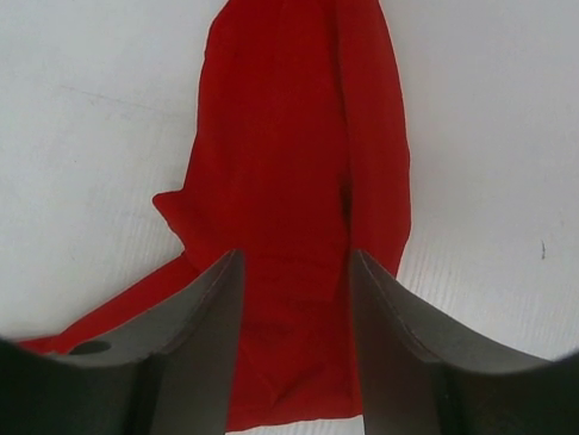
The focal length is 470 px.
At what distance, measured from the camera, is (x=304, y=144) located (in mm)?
308

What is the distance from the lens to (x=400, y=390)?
82 millimetres

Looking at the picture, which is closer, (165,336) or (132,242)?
(165,336)

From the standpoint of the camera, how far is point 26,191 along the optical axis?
1.256ft

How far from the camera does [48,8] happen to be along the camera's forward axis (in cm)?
39.0

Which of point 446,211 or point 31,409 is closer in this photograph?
point 31,409

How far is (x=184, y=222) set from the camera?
345mm

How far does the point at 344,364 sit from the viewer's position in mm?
327

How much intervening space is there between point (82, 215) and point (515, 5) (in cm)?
37.8

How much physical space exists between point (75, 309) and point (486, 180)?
33.6cm

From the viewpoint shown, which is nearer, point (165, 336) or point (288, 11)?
point (165, 336)

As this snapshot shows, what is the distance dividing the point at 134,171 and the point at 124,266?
7.6 centimetres

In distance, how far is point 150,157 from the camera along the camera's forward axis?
1.225 feet

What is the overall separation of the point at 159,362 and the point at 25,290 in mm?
369

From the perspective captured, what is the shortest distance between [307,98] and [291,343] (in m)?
0.174

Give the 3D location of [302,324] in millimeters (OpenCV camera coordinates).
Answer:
(9, 78, 337)

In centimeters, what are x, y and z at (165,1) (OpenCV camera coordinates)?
(-10.2, -17.7, 37.9)

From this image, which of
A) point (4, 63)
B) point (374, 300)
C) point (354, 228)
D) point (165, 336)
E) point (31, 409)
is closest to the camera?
point (31, 409)

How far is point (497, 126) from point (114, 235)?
30.9 centimetres

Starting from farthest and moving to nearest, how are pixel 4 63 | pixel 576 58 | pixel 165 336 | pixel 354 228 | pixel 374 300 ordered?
pixel 4 63
pixel 576 58
pixel 354 228
pixel 374 300
pixel 165 336

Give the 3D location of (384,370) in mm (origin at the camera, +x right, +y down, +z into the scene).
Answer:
(20, 32, 97)

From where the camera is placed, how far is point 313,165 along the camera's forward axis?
306mm

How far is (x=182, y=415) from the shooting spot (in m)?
0.078
